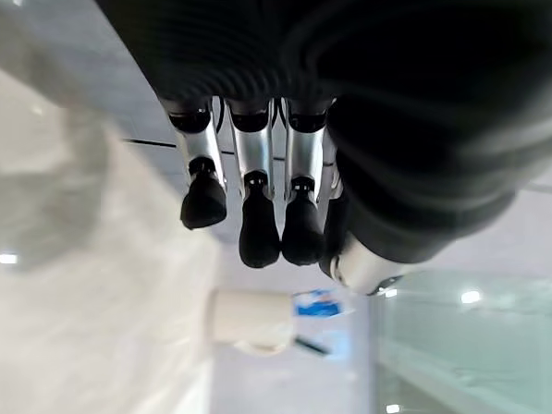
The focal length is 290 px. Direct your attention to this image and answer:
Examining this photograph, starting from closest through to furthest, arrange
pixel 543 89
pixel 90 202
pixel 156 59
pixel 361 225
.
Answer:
pixel 543 89 → pixel 156 59 → pixel 361 225 → pixel 90 202

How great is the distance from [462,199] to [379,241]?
3.4 centimetres

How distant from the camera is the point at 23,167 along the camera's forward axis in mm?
140

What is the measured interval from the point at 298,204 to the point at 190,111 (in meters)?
0.064

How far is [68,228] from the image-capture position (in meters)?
0.159

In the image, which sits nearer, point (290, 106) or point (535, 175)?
point (535, 175)

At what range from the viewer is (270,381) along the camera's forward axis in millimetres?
527

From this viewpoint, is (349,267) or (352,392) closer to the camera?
(349,267)

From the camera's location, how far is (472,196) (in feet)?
0.198

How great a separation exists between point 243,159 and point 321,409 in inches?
21.97

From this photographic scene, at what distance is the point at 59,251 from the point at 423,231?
0.553 feet

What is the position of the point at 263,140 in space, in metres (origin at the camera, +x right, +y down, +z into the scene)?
(-0.006, -0.033, 0.148)

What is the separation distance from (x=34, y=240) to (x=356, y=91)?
0.517 feet

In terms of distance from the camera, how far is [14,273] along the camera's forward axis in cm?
12.9

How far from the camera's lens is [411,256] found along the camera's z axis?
94mm

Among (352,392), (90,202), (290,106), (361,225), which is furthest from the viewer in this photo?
(352,392)

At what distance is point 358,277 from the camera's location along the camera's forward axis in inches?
4.74

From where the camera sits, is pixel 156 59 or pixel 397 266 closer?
pixel 156 59

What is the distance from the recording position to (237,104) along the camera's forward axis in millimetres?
130

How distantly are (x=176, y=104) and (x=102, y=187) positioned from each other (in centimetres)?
10.1

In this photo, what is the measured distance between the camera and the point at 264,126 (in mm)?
143

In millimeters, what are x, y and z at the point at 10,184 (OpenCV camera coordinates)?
(-116, -10, 132)

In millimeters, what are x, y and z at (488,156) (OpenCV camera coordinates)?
(37, -9, 51)
